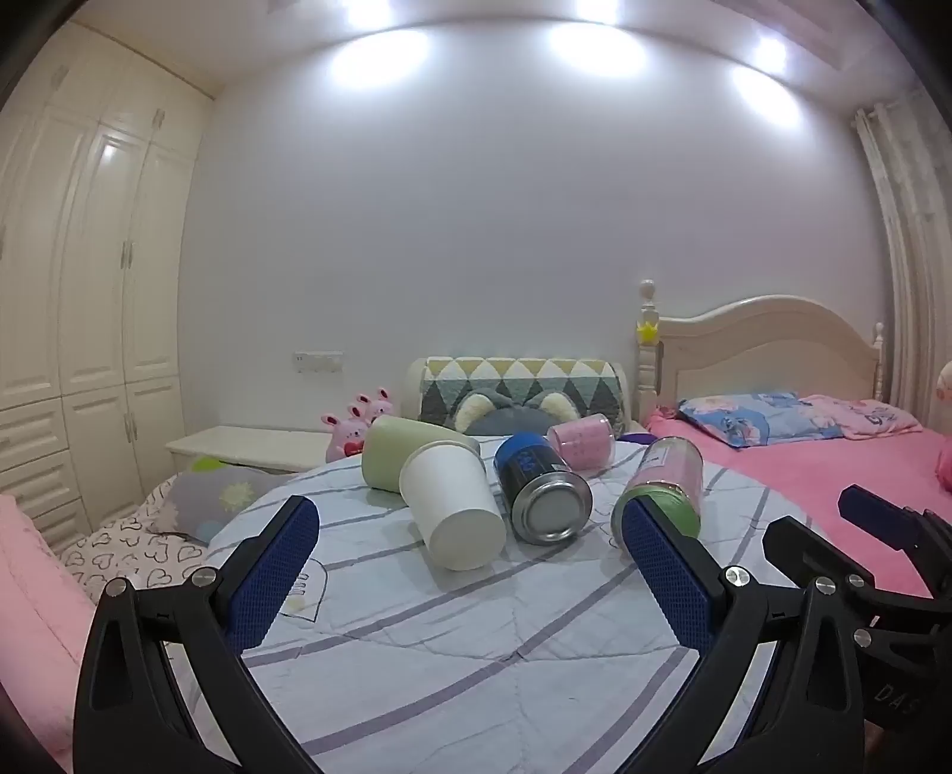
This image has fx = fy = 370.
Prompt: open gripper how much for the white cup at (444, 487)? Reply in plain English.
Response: 2.2 in or so.

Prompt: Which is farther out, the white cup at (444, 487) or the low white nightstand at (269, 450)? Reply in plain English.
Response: The low white nightstand is more distant.

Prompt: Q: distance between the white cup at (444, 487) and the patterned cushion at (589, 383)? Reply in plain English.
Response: Somewhere around 39.5 in.

